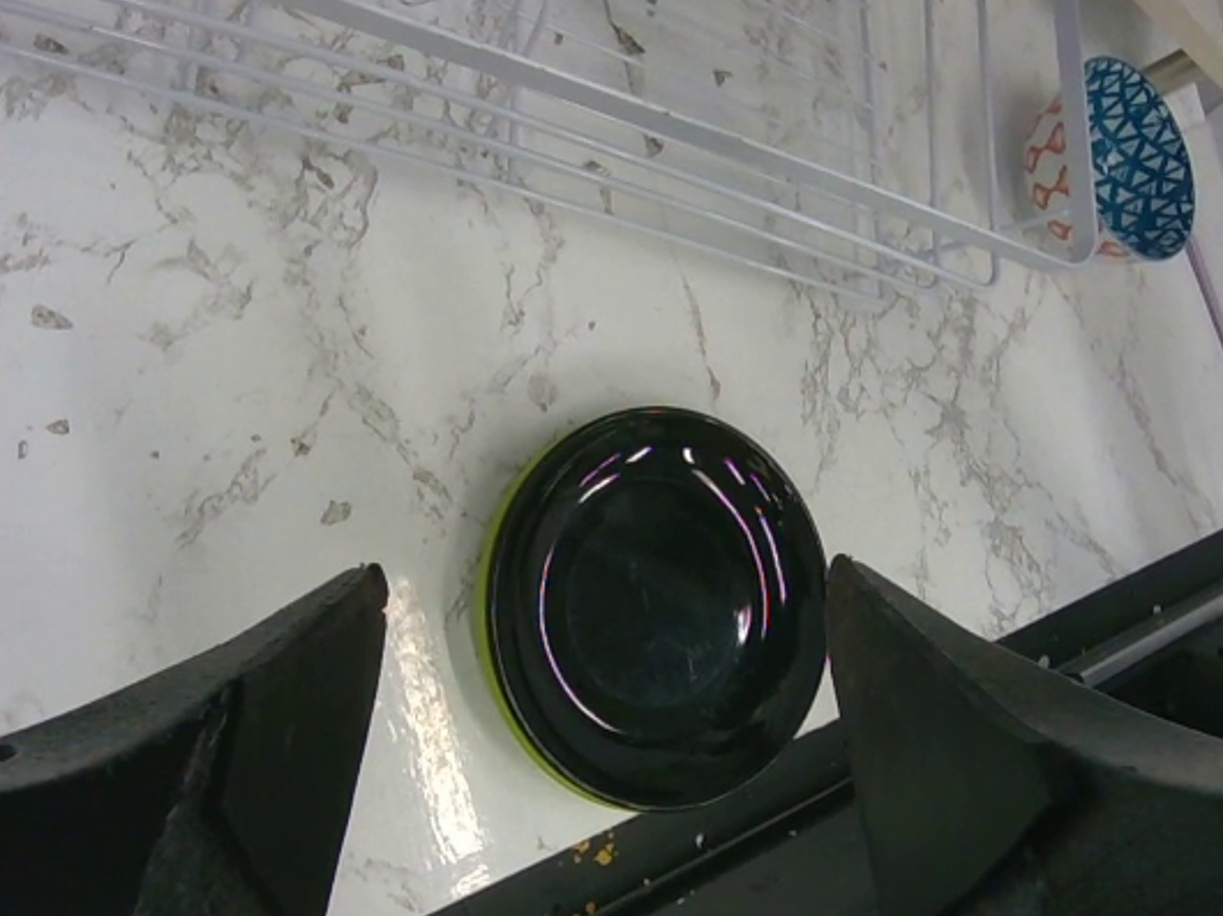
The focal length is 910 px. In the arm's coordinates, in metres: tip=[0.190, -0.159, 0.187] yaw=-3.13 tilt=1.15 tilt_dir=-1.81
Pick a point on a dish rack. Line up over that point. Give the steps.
Dish rack: at (704, 84)
Going straight down, the gripper lands at: (344, 627)
Error right in the image ~ 0.150 m
Error up in the image ~ 0.252 m
Image right, in the arm's axes = (cos(yaw), sin(yaw)) = (cos(-3.13), sin(-3.13)) = (-1.000, -0.012)
Image up, in the arm's axes = (-sin(yaw), cos(yaw)) = (0.012, -1.000)
Move = error right * image right + error up * image up = 0.150 * (-1.000, -0.012) + 0.252 * (0.012, -1.000) = (-0.147, -0.254) m
Target = tip + move = (0.190, -0.159) + (-0.147, -0.254) = (0.043, -0.413) m
Length of the move = sqrt((-0.147)**2 + (-0.254)**2) = 0.293 m
Lined up before the move (within 0.02 m)? 0.293 >= 0.02, so no
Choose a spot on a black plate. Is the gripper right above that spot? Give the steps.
Black plate: at (654, 603)
Going straight down, the gripper lands at: (344, 627)
Error right in the image ~ 0.117 m
Error up in the image ~ 0.012 m
Image right, in the arm's axes = (cos(yaw), sin(yaw)) = (cos(-3.13), sin(-3.13)) = (-1.000, -0.012)
Image up, in the arm's axes = (-sin(yaw), cos(yaw)) = (0.012, -1.000)
Move = error right * image right + error up * image up = 0.117 * (-1.000, -0.012) + 0.012 * (0.012, -1.000) = (-0.117, -0.013) m
Target = tip + move = (0.190, -0.159) + (-0.117, -0.013) = (0.073, -0.172) m
Length of the move = sqrt((-0.117)**2 + (-0.013)**2) = 0.118 m
Lined up (within 0.02 m)? 0.118 >= 0.02, so no
